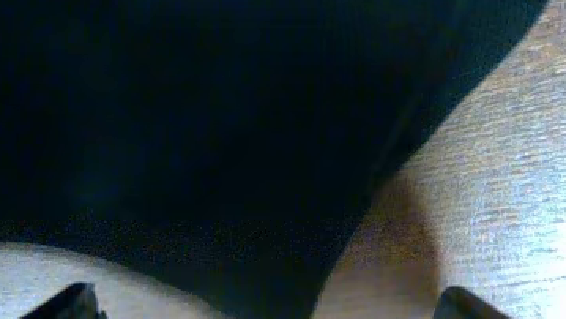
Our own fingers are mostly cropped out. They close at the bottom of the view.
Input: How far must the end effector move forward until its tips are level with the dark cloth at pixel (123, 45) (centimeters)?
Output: ~2.6 centimeters
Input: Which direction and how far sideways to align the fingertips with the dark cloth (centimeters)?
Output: Left: 2.8 centimeters
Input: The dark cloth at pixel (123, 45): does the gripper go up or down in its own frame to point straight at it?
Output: Up
